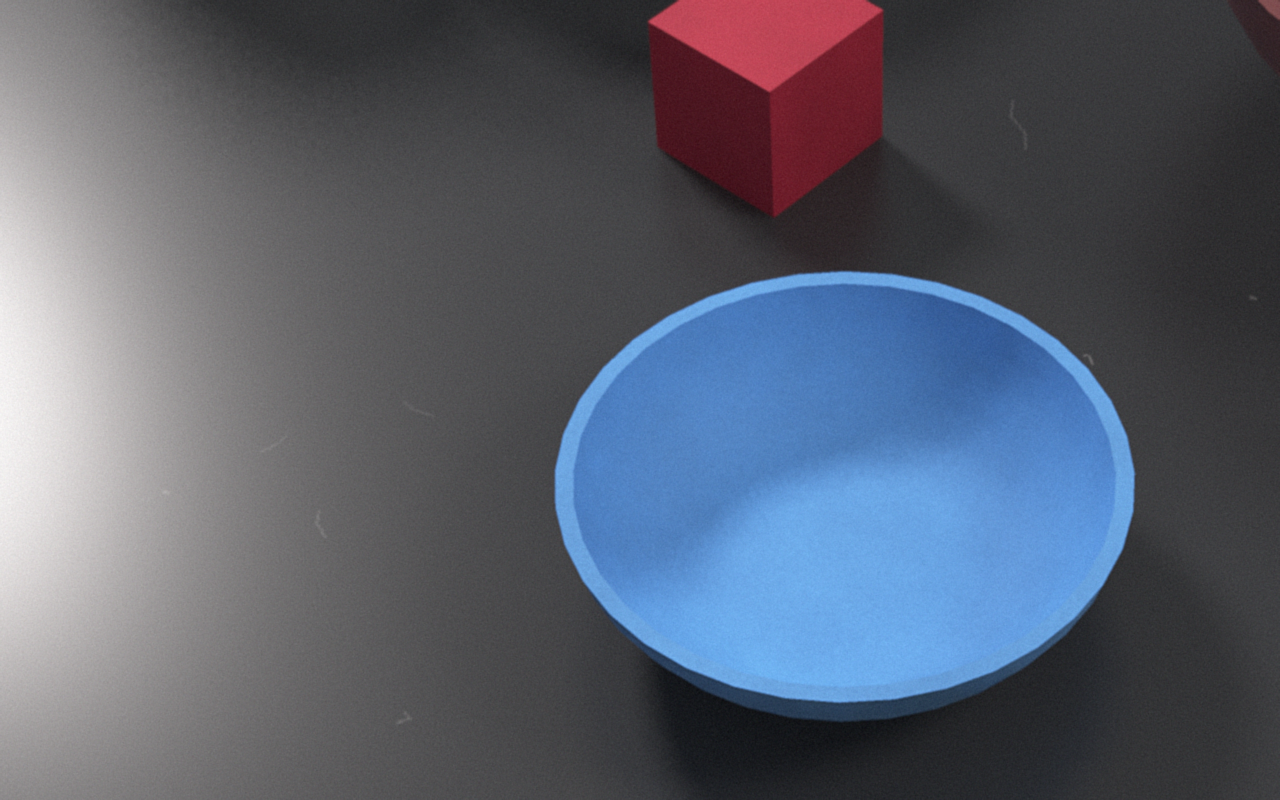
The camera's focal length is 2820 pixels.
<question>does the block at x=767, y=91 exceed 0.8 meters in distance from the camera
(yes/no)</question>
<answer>no</answer>
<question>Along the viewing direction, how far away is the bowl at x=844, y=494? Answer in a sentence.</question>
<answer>The range from the camera to the bowl at x=844, y=494 is 0.494 meters.</answer>
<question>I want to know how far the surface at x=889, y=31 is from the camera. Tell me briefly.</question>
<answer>The surface at x=889, y=31 is at a depth of 0.588 meters.</answer>
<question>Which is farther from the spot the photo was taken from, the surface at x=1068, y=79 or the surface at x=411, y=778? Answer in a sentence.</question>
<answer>When the surface at x=1068, y=79 and the surface at x=411, y=778 are compared by camera distance, the farther is the surface at x=1068, y=79.</answer>
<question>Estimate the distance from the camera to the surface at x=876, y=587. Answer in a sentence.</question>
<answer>The image puts the surface at x=876, y=587 at a depth of 0.479 meters.</answer>
